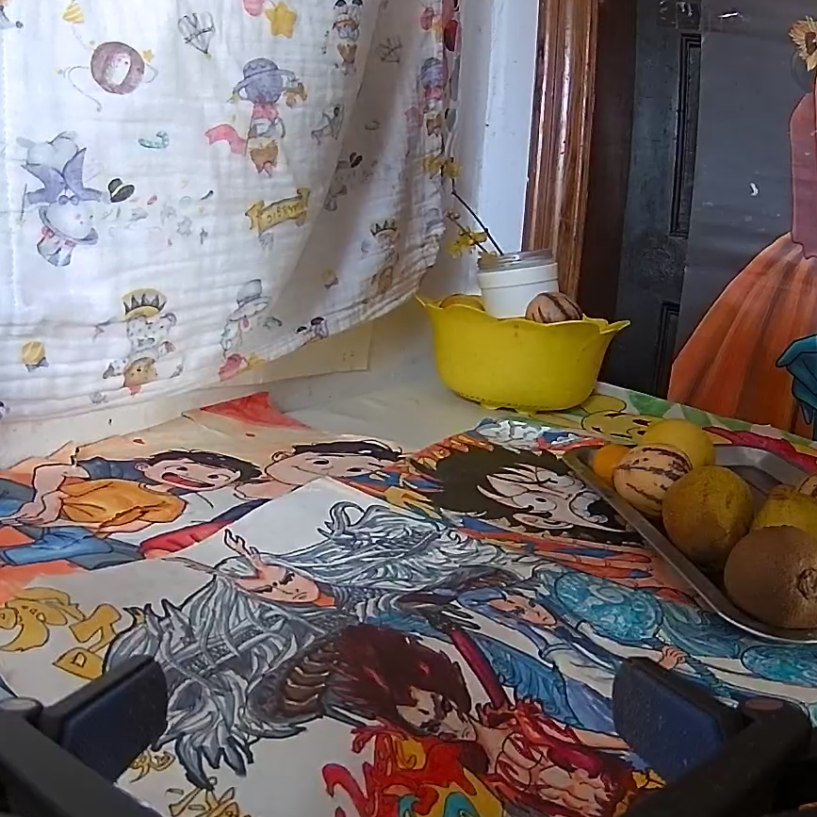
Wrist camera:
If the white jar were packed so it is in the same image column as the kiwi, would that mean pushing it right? yes
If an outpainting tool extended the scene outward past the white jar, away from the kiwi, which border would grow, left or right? left
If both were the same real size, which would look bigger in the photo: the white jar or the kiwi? the kiwi
